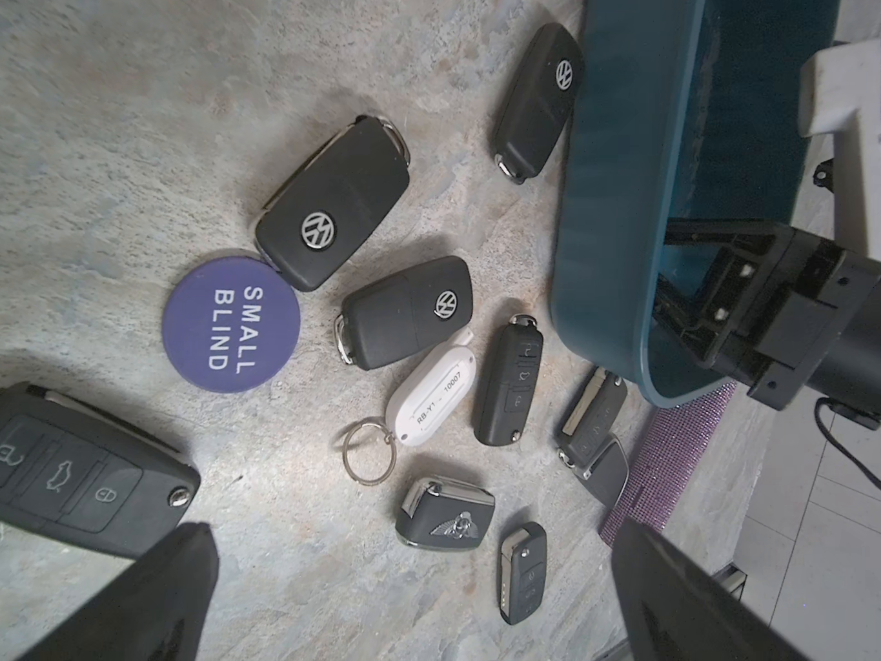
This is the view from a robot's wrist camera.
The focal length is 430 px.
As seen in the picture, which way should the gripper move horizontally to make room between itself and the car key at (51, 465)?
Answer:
Right.
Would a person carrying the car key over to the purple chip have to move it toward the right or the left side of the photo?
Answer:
Right.
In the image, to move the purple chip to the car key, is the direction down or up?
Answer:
Down.
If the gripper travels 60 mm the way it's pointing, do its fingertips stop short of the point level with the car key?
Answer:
No.
